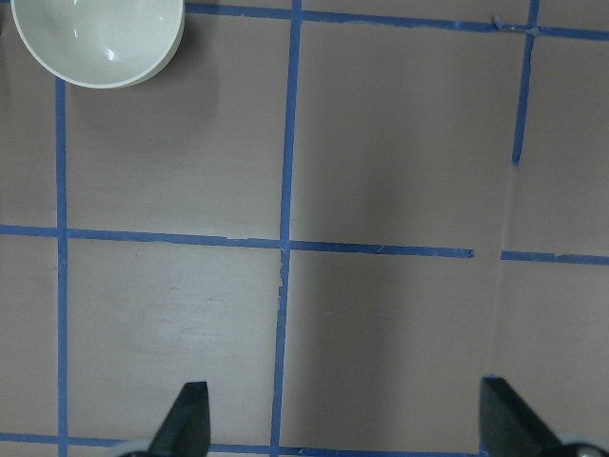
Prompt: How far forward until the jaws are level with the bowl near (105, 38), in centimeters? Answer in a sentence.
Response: The along-axis distance from the fingertips to the bowl near (105, 38) works out to 31.4 centimeters.

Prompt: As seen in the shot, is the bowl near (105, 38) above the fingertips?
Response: Yes.

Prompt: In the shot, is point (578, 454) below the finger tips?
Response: Yes.

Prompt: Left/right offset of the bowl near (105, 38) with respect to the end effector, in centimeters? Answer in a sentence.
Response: The left-right offset of the bowl near (105, 38) with respect to the end effector is 22.1 centimeters to the left.

